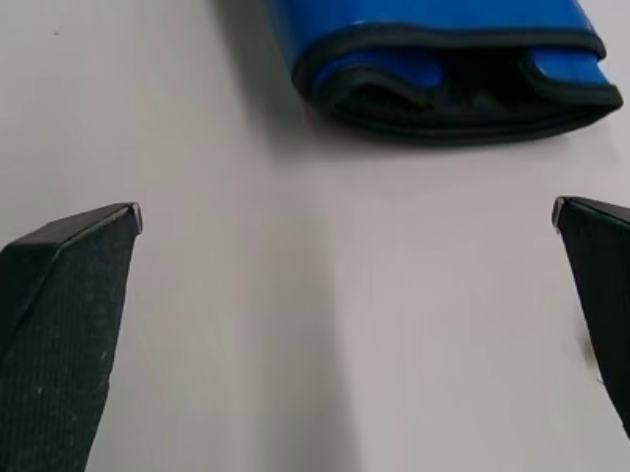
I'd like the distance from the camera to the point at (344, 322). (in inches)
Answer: 6.5 inches.
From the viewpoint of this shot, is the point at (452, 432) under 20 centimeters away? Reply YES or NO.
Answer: YES.
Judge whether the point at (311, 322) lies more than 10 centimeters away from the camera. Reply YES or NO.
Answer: YES.
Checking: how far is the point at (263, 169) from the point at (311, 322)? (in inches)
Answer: 2.1 inches.
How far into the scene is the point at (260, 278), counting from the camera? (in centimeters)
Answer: 16.7 centimeters.
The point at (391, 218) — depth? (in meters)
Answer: 0.191 meters.
